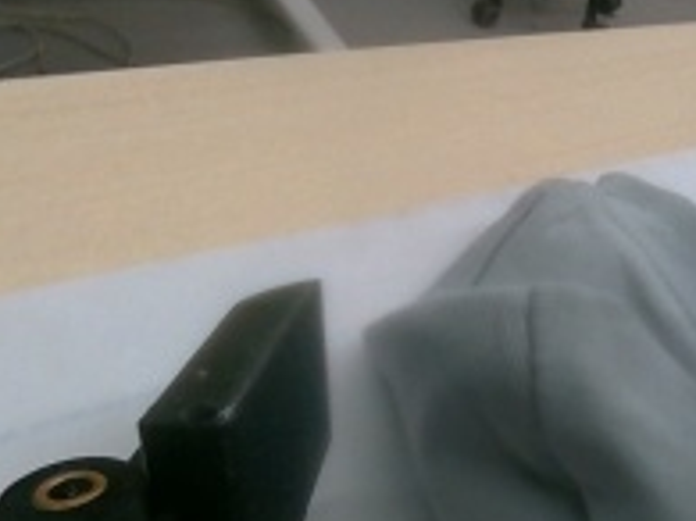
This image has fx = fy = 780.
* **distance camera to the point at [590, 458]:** 85 millimeters.
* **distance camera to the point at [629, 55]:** 265 millimeters.
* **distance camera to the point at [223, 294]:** 135 millimeters.
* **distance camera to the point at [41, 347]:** 122 millimeters.
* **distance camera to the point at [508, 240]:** 134 millimeters.
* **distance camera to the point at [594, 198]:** 136 millimeters.
